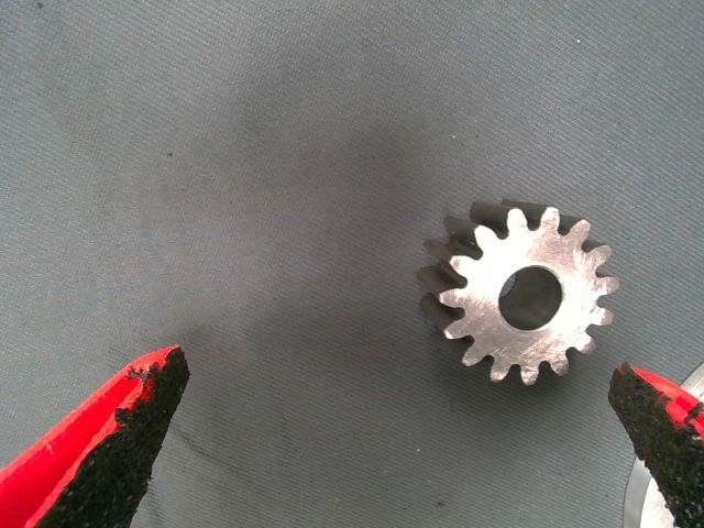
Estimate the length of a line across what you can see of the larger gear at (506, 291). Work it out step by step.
Real span: about 4.1 cm
Edges: (423, 282), (595, 301)
Apparent span = sqrt((595 - 423)^2 + (301 - 282)^2) = 173 px
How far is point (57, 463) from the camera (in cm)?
6.4
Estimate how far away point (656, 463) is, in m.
0.08
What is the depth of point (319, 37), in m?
0.10
